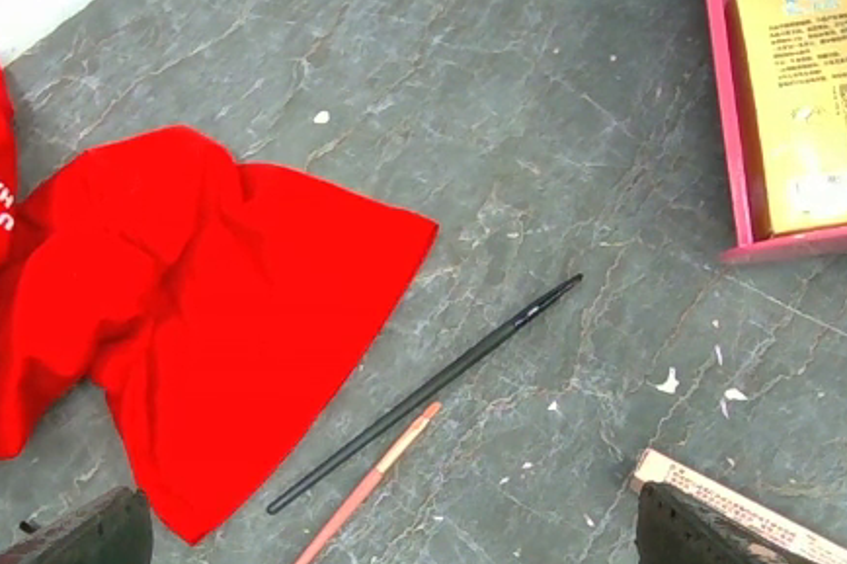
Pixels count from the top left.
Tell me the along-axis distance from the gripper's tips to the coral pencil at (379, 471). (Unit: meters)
0.115
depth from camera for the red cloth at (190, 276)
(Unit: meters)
0.382
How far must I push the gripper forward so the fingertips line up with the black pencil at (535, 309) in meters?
0.171
